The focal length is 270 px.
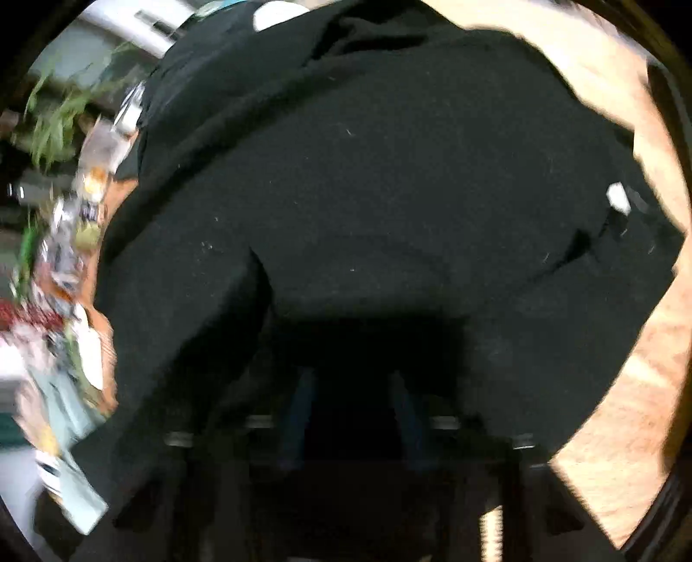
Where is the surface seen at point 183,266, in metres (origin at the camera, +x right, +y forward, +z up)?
(-0.135, 0.190, 0.028)

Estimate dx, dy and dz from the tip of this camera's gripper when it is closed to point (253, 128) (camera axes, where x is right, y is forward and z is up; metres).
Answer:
(-0.074, 0.040, 0.172)

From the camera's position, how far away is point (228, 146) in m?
0.176

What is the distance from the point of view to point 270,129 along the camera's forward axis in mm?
164

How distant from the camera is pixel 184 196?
19.2cm

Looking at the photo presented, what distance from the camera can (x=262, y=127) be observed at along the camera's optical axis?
0.166m

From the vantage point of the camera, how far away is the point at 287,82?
0.524ft

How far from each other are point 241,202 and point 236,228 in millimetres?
19

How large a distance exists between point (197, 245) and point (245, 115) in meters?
0.117

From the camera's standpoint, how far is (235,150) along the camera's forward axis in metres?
0.174

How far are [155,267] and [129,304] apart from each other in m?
0.068

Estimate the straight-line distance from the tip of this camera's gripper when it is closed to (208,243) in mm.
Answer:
142

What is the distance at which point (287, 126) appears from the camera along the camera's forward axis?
160mm

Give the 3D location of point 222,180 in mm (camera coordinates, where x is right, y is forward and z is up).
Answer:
(-97, 177, 93)

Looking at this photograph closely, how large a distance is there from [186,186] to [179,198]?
0.51 inches

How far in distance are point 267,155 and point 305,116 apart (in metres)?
0.040

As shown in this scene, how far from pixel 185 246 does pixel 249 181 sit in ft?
0.258

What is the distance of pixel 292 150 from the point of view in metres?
0.159

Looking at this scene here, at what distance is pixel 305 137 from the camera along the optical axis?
0.156 metres

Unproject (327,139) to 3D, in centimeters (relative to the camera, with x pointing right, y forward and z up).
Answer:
(-1.2, 15.1, 10.5)
